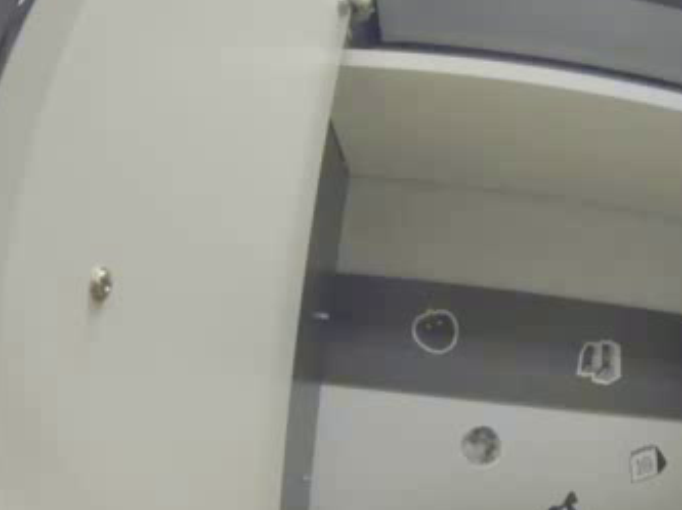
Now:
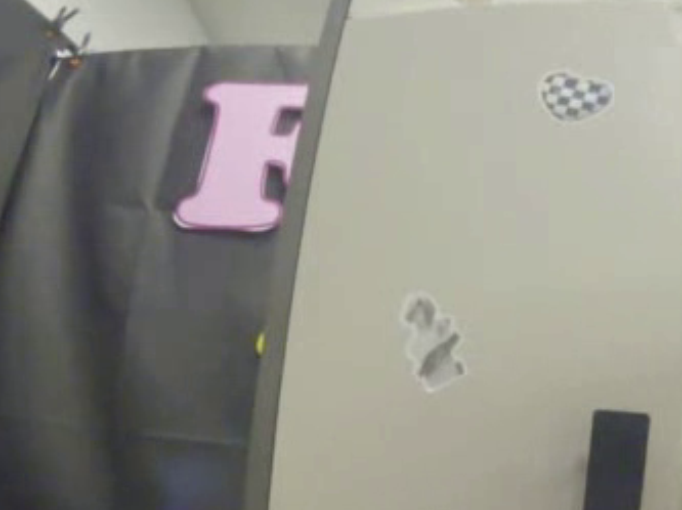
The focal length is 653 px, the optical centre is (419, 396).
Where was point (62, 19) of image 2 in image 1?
out of view
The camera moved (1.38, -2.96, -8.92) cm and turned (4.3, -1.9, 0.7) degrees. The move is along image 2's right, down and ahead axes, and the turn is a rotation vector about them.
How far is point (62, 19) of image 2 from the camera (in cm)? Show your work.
Match in image 1: out of view, so can't triangulate
Depth by eye ≈ 107.3 cm
